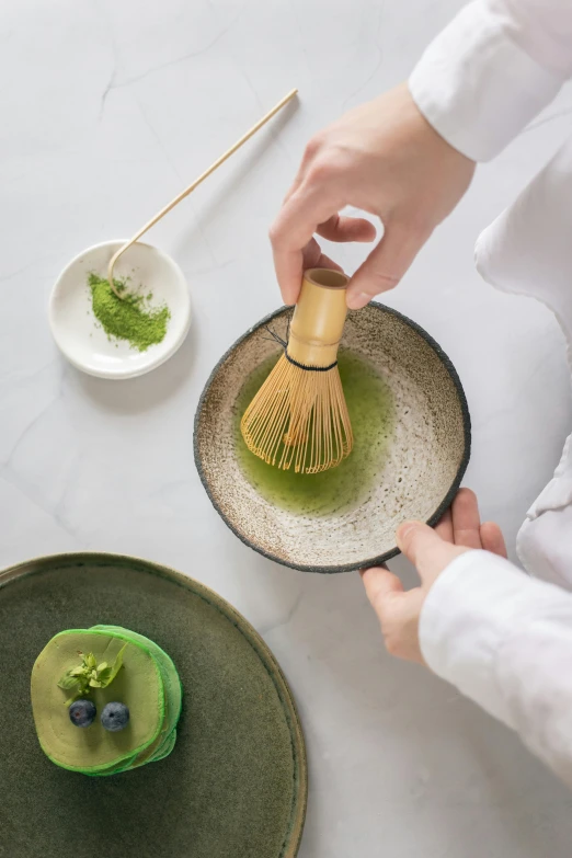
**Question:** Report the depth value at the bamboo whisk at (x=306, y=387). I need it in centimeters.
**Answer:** 49 cm.

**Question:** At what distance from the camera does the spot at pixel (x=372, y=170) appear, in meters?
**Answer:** 0.36 m.

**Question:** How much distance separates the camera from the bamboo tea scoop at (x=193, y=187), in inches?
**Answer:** 21 in.

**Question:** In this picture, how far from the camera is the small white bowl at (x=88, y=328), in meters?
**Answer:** 0.54 m.

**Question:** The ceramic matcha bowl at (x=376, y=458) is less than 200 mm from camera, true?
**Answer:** No.

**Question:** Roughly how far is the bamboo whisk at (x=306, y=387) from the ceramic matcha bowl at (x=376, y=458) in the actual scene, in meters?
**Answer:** 0.07 m.

